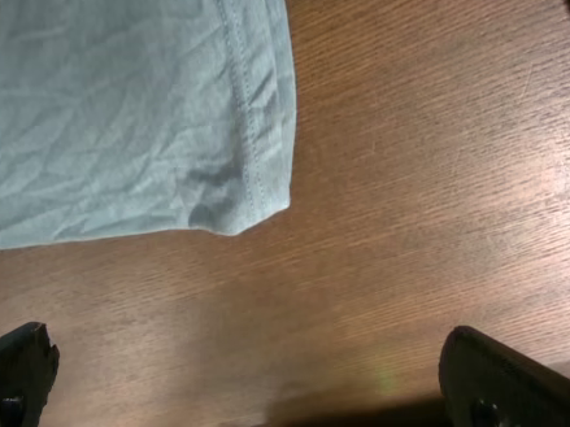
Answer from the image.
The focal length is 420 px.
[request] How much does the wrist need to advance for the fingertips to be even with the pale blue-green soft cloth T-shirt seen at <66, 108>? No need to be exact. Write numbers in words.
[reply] fifteen centimetres
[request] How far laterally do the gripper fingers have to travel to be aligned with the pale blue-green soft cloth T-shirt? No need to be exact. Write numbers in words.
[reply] left ten centimetres
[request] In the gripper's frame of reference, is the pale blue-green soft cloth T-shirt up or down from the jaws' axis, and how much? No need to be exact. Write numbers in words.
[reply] up two centimetres
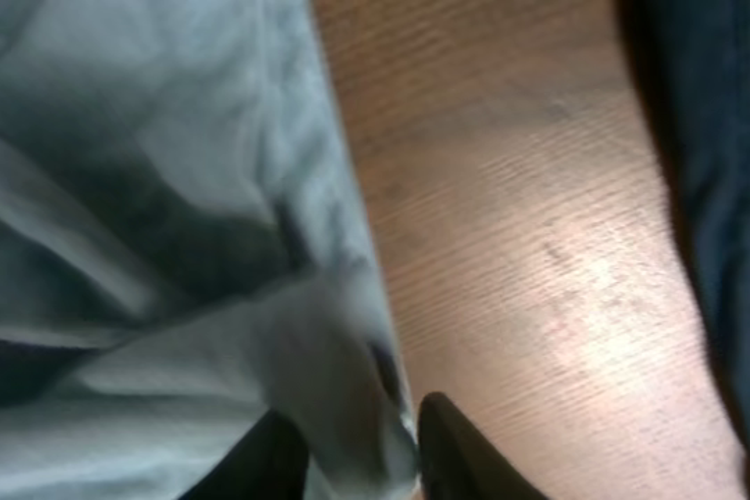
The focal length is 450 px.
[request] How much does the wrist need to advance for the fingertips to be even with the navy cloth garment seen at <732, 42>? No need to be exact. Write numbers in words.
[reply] four centimetres
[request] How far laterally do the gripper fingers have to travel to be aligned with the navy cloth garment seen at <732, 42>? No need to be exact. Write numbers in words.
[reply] right eight centimetres
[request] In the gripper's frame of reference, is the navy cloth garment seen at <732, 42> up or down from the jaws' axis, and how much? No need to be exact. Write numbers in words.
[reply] up seven centimetres
